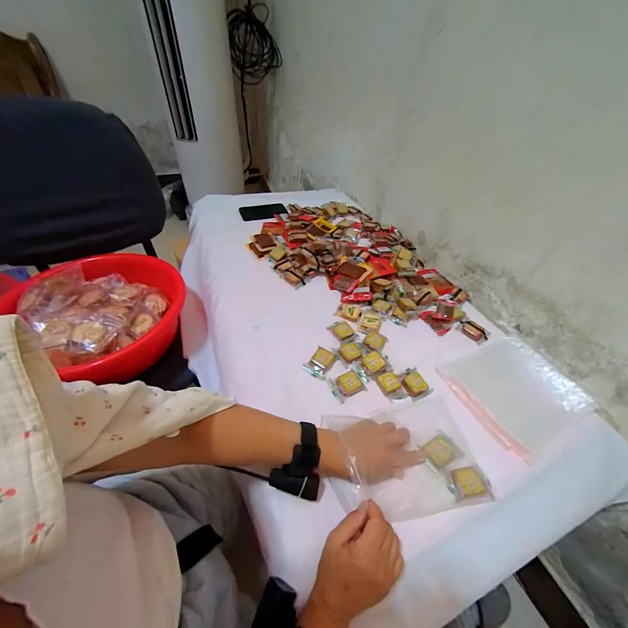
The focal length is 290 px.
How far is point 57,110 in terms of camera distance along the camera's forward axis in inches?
23.64

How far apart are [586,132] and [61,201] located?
1.06m

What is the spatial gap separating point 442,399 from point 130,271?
770 millimetres

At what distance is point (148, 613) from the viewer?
0.26 m

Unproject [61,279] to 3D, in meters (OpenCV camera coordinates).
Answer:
(-0.555, -0.076, 0.628)

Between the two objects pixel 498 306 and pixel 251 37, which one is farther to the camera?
pixel 251 37

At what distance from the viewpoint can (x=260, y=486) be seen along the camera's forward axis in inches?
16.61

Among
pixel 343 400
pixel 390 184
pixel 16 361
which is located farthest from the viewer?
pixel 390 184

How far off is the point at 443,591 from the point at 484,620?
0.48 metres

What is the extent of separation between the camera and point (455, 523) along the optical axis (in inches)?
15.78

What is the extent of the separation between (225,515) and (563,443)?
562 mm

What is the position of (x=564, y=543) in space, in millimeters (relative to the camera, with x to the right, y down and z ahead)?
(555, 508, 634)

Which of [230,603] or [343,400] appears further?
[343,400]

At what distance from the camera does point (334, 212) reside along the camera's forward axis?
3.298 ft

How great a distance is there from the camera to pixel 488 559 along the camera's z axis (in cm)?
38.6

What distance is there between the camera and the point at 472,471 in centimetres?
42.9

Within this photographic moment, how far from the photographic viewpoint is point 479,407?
1.694 ft

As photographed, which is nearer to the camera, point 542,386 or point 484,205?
point 542,386

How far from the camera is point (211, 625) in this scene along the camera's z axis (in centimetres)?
32.7

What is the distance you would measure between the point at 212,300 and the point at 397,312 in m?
0.44

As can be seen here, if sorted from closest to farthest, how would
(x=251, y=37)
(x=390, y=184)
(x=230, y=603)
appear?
(x=230, y=603), (x=390, y=184), (x=251, y=37)

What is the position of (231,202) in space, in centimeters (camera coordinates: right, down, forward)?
(-29.0, -39.3, 100.7)

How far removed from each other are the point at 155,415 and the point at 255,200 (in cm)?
90.6
